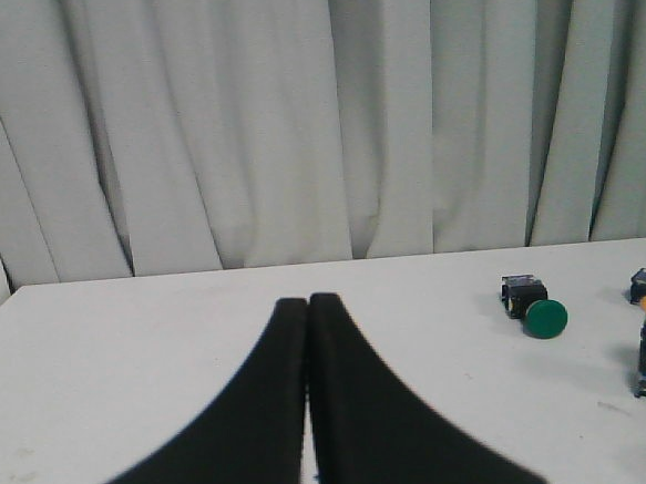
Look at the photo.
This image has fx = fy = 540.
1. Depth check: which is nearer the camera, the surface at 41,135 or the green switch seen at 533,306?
green switch seen at 533,306
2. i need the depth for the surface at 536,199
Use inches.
27
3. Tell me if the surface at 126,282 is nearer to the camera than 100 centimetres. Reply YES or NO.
YES.
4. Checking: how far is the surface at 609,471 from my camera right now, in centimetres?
39
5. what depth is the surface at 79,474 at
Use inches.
17
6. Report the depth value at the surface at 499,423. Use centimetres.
44
